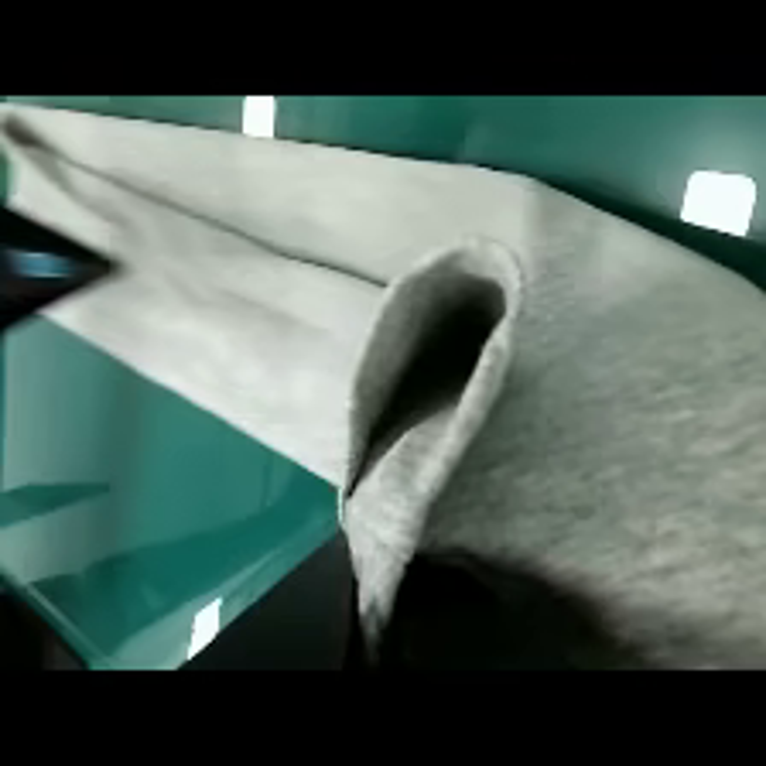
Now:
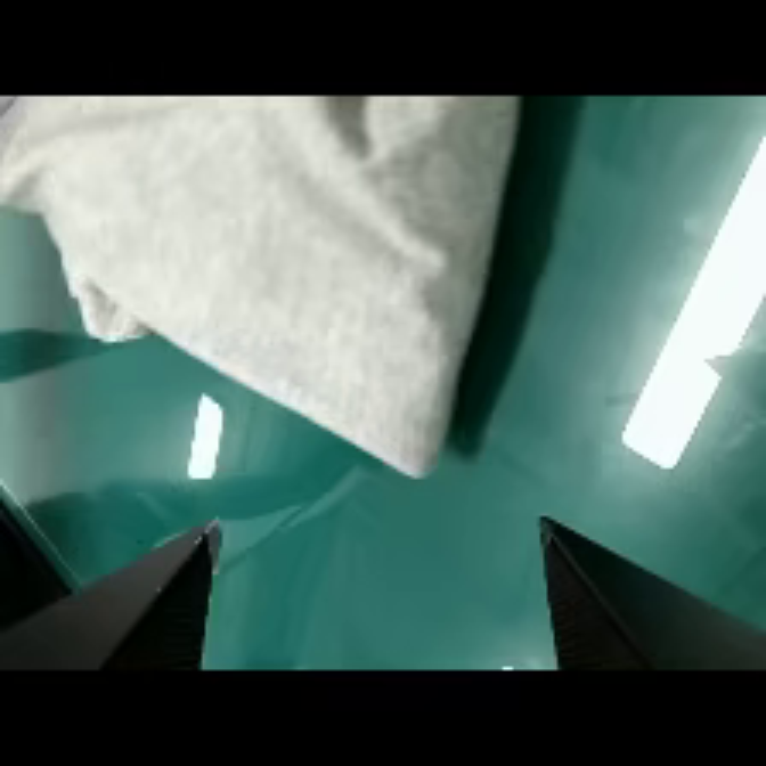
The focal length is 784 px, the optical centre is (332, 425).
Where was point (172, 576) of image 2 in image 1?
on the gripper
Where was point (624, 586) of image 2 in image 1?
on the gripper
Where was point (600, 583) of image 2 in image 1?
on the gripper
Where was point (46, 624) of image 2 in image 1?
on the gripper
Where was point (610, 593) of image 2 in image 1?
on the gripper
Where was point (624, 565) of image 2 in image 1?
on the gripper
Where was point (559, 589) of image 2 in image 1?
on the gripper
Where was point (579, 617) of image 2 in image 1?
on the gripper
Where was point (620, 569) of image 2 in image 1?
on the gripper
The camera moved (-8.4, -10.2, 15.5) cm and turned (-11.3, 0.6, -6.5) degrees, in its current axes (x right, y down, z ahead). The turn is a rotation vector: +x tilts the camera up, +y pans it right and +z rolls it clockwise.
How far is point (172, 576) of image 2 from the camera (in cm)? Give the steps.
In image 1: it moves with the camera, so can't triangulate
Depth by eye ≈ 14.0 cm
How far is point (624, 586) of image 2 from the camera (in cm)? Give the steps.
In image 1: it moves with the camera, so can't triangulate
Depth by eye ≈ 12.8 cm
